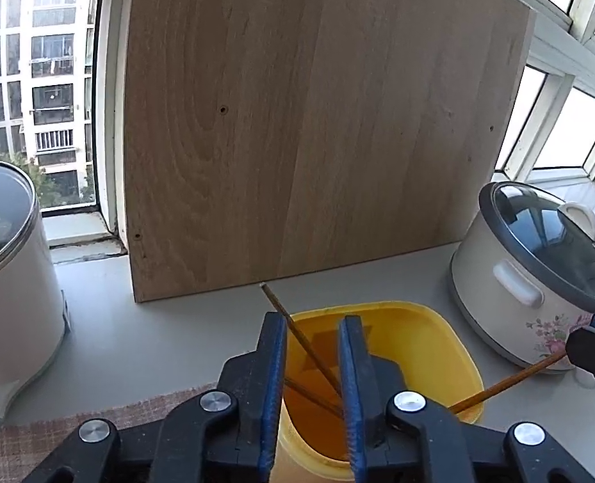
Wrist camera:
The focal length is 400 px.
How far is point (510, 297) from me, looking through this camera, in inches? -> 15.6 in
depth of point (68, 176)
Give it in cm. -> 42.5 cm
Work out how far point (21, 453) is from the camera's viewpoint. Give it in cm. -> 23.7 cm
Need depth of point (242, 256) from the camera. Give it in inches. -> 17.3 in
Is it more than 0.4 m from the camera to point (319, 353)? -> No
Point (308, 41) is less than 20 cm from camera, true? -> No
